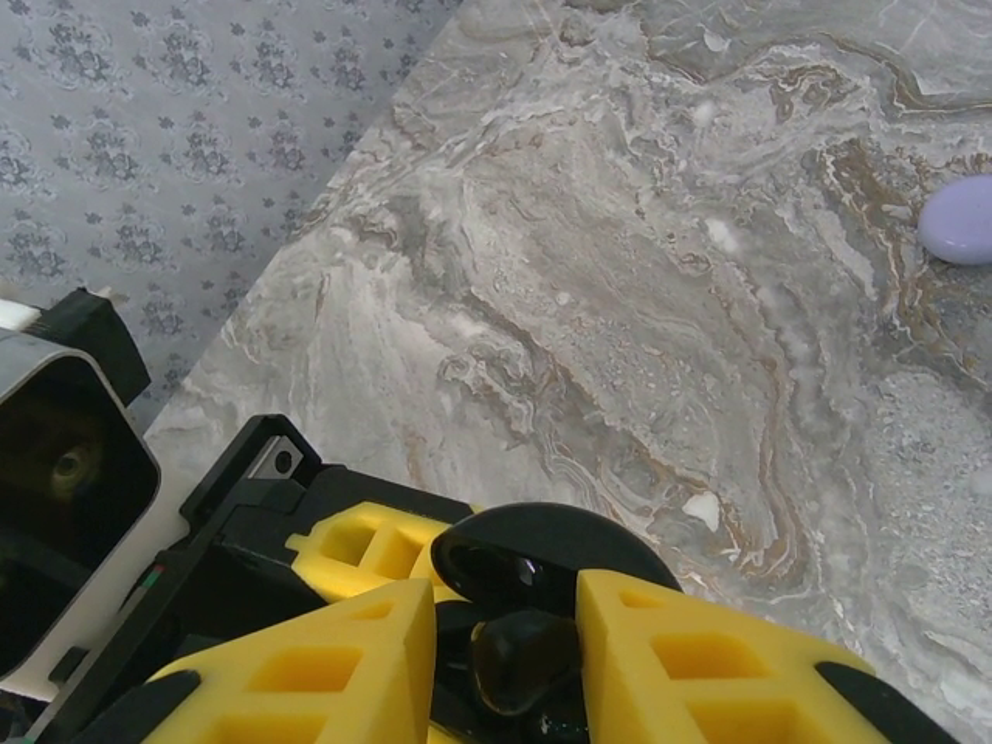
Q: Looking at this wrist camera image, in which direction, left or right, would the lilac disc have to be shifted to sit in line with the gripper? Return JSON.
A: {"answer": "left"}
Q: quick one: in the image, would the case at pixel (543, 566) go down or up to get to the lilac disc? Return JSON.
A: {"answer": "up"}
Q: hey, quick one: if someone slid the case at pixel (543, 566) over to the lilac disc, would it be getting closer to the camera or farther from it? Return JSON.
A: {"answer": "farther"}
